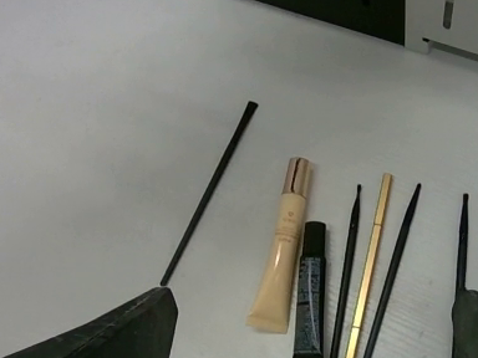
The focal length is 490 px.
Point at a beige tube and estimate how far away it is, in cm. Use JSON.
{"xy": [269, 316], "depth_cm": 33.2}
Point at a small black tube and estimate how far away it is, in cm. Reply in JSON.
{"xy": [310, 295], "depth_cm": 32.4}
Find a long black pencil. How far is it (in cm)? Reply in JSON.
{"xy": [355, 213], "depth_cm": 35.1}
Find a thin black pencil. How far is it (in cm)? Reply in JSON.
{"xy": [253, 105], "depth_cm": 39.7}
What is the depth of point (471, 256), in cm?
33.0
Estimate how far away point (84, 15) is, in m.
0.467
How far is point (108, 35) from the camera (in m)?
0.453
